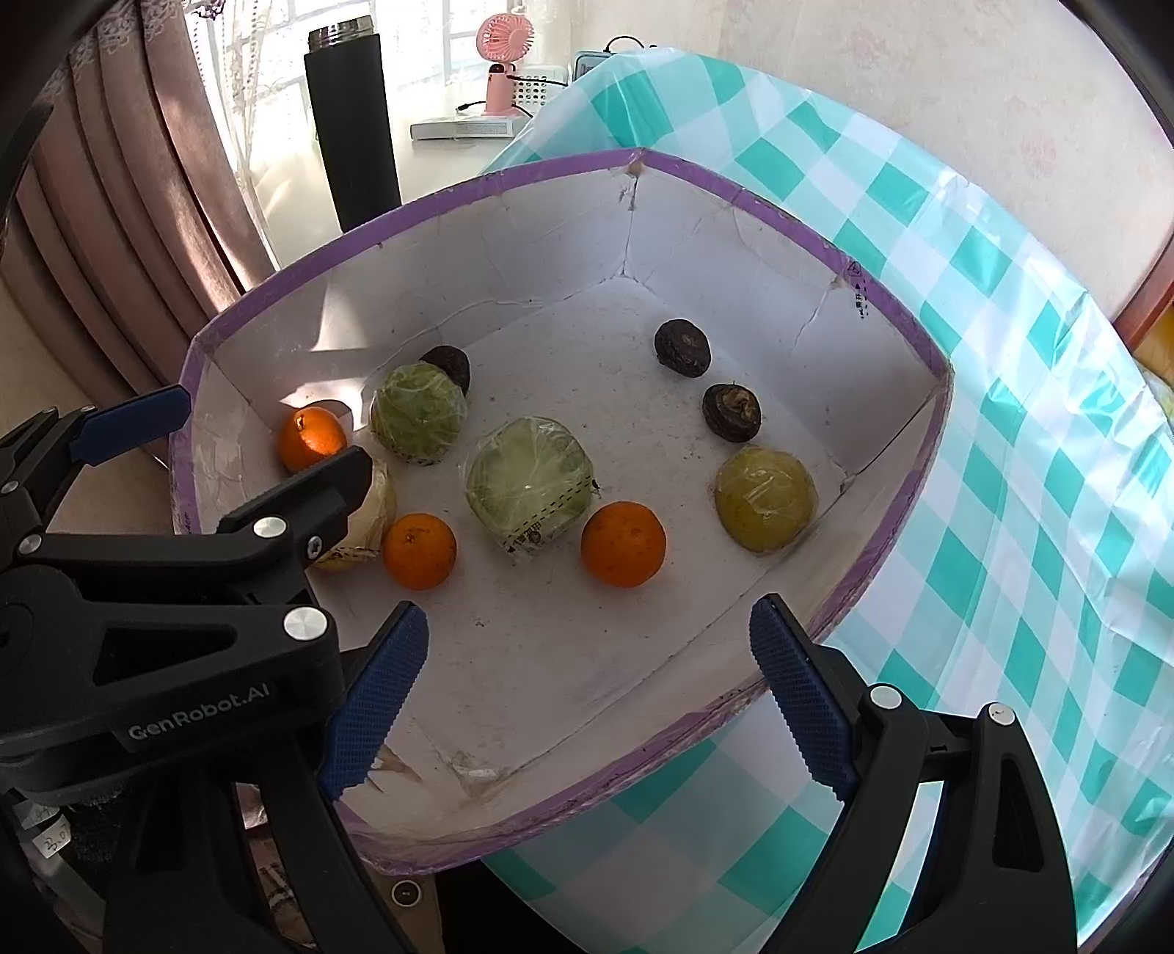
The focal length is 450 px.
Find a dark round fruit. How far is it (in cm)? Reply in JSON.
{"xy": [682, 346], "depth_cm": 27.6}
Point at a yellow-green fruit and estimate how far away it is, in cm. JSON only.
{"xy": [764, 494], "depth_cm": 22.8}
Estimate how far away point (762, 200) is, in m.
0.217
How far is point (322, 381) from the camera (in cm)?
23.9
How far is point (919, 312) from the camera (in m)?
0.333
